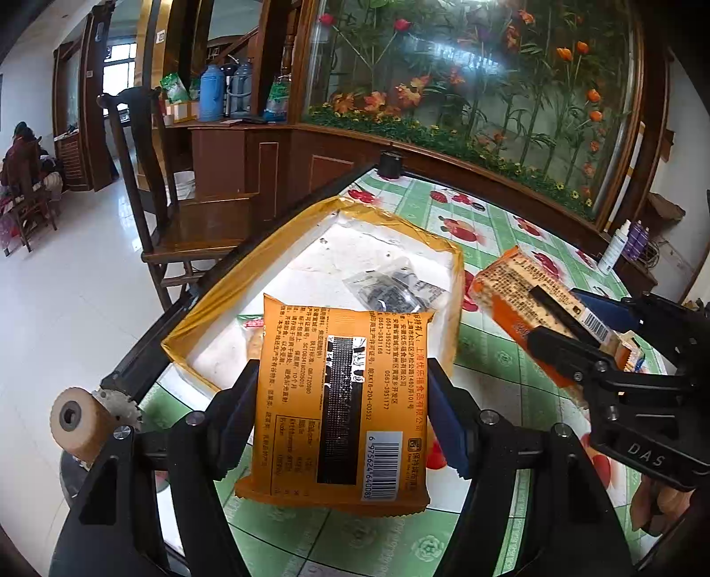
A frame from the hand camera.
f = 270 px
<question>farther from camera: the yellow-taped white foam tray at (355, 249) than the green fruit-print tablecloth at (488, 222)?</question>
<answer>nope</answer>
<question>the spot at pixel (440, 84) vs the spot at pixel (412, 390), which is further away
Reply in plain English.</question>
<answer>That's the spot at pixel (440, 84).</answer>
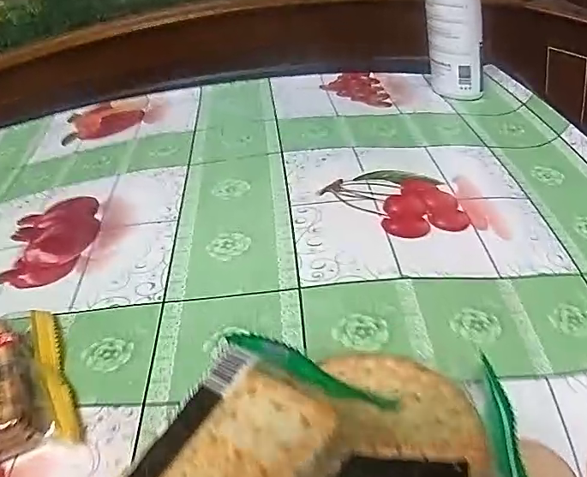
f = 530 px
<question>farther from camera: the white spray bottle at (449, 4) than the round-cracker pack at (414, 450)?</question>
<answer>yep</answer>
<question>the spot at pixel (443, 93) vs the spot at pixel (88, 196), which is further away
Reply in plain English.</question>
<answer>That's the spot at pixel (443, 93).</answer>
